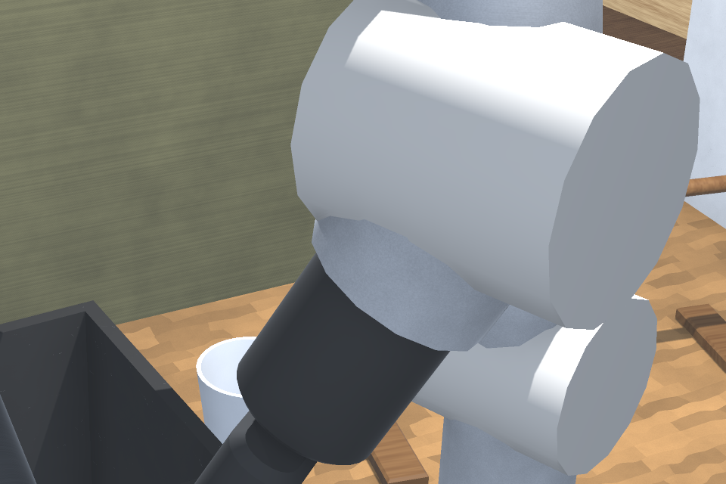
As seen in the photo, which lies farther from the camera: the point at x=237, y=29 or the point at x=402, y=480? It would be the point at x=237, y=29.
Tell me: the point at x=84, y=385 or the point at x=244, y=277, which is nearer the camera? I'd say the point at x=84, y=385.
Could you tell me how far apart the point at x=402, y=480 and the point at x=376, y=275 really are? (in mm) Best guess: 541 millimeters.
